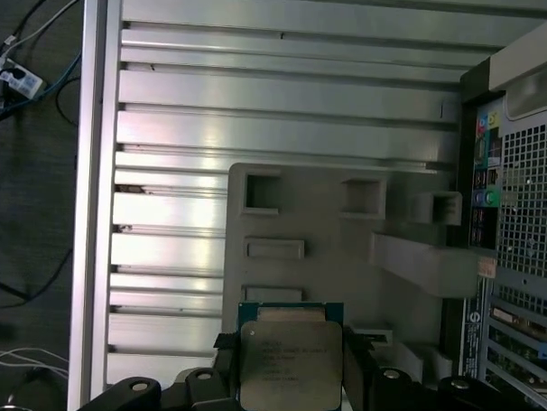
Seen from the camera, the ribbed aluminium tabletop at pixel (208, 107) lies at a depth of 0.346 metres.
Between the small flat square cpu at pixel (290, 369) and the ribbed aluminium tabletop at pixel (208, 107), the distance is 0.270 metres.
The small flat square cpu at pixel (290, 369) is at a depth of 0.141 metres.
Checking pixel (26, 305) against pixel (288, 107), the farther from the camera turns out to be pixel (26, 305).
